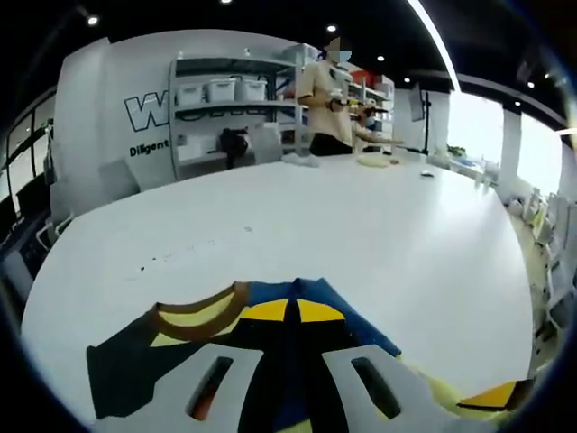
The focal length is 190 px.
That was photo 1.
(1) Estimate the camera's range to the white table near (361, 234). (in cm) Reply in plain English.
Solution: 35.9 cm, roughly.
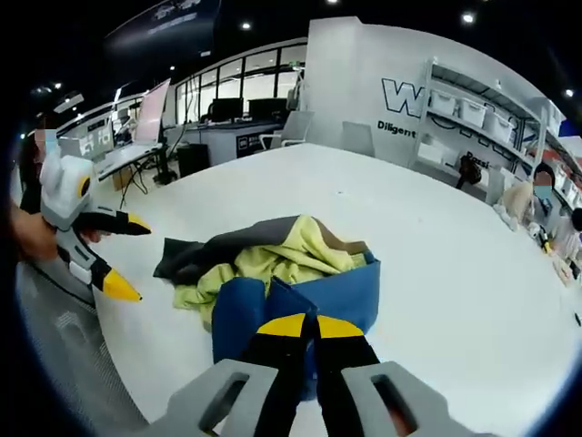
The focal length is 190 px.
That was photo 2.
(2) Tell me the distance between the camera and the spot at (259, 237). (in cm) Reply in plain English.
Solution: 20.9 cm, roughly.
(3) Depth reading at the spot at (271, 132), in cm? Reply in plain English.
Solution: The camera is 224.7 cm from the spot at (271, 132).
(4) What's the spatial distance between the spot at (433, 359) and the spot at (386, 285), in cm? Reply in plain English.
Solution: 13.4 cm or so.
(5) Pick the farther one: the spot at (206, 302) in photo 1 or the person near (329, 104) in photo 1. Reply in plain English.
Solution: Probably the person near (329, 104) in photo 1.
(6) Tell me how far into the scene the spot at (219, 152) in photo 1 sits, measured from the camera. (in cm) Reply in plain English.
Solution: Roughly 187.0 cm.
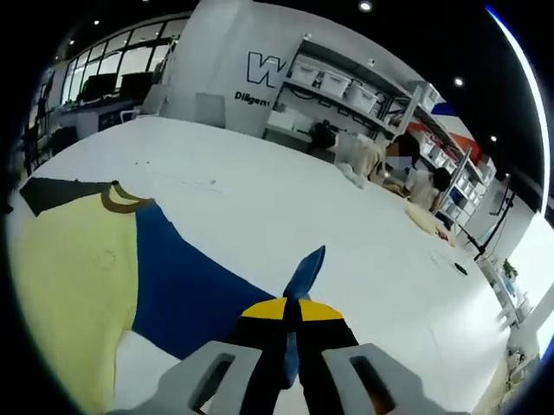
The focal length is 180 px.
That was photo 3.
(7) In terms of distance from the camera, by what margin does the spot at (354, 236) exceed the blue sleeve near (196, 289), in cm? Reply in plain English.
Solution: 23.1 cm farther.
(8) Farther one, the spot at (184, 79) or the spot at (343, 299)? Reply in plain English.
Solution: The spot at (184, 79) is further.
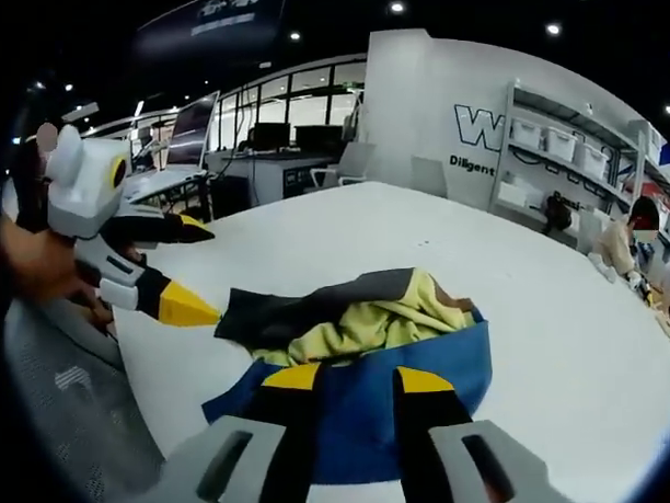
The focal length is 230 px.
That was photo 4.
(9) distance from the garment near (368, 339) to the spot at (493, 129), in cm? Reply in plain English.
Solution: That's roughly 271.0 cm.
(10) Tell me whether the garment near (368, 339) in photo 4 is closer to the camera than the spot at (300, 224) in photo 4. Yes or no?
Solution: Yes
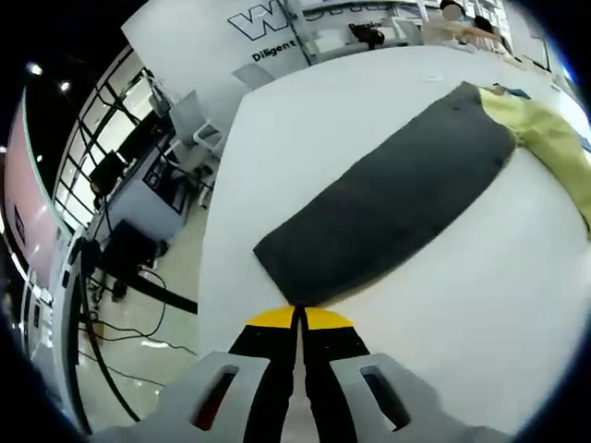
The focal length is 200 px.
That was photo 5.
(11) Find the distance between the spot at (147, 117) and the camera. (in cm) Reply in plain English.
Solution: Close to 186.3 cm.
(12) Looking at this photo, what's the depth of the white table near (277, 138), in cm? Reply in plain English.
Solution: I'd say 29.7 cm.
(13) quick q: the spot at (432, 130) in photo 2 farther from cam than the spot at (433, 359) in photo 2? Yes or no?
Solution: Yes
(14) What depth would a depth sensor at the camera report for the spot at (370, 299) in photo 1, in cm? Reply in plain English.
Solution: Close to 21.7 cm.
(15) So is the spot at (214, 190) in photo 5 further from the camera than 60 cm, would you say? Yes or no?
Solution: No
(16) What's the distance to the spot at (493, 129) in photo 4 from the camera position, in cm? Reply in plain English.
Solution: 181.0 cm, roughly.
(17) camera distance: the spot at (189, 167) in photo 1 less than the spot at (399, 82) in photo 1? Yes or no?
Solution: Yes
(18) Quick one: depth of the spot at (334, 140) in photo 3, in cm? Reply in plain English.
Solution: Roughly 190.0 cm.
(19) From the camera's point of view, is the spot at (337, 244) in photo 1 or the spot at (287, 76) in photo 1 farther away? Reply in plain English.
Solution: It would be the spot at (287, 76) in photo 1.
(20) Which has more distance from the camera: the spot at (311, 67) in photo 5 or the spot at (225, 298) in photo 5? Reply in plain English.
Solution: The spot at (311, 67) in photo 5 is the farther one.
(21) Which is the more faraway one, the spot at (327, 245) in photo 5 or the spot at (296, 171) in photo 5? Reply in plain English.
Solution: My answer is the spot at (296, 171) in photo 5.
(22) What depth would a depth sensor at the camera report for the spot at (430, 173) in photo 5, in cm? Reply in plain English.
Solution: Depth: 14.4 cm.
